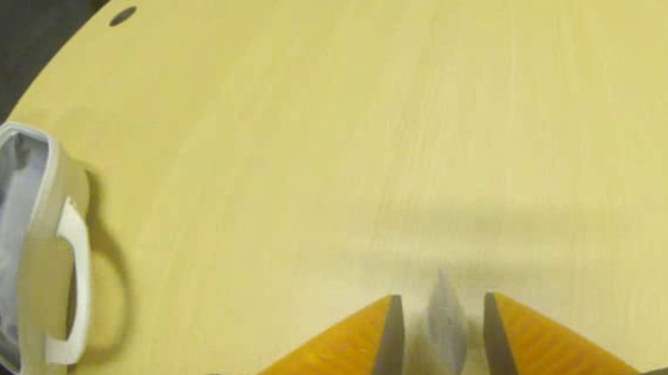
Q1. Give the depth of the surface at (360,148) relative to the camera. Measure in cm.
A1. 28 centimeters.

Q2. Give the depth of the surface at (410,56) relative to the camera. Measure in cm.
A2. 31 centimeters.

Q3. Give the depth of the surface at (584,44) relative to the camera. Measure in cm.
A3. 26 centimeters.

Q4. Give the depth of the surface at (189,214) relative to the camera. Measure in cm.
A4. 29 centimeters.

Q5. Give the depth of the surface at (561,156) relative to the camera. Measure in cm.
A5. 22 centimeters.

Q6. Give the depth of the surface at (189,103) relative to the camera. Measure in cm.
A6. 35 centimeters.

